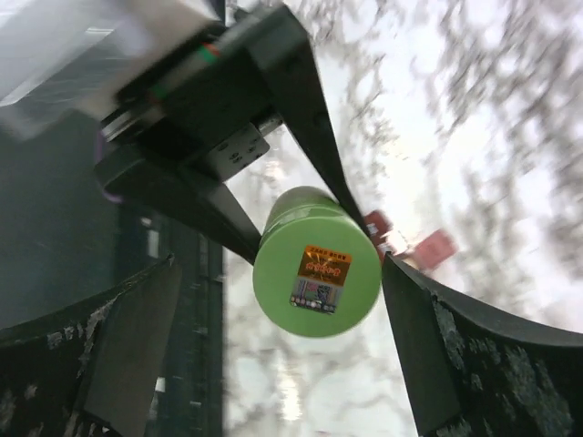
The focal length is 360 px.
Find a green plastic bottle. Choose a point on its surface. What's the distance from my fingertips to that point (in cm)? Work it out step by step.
Where the fingertips would meet: pixel (279, 267), depth ≈ 14.9 cm
Green plastic bottle: pixel (316, 270), depth ≈ 13.4 cm
Forward = object depth − fingertip depth = 13.4 − 14.9 = -1.5 cm
Right of the fingertips ≈ 1.5 cm
Down from the fingertips ≈ -0.1 cm
Total distance = √(forward² + right² + down²) = √((-1.5)² + 1.5² + (-0.1)²) = 2.1 cm
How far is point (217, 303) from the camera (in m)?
0.437
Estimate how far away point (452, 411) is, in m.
0.085
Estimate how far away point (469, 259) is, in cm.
38.1
